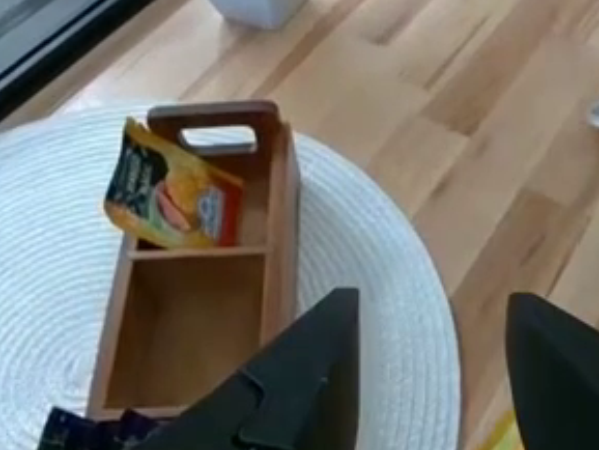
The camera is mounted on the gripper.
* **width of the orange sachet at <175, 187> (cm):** 8
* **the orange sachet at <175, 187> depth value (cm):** 35
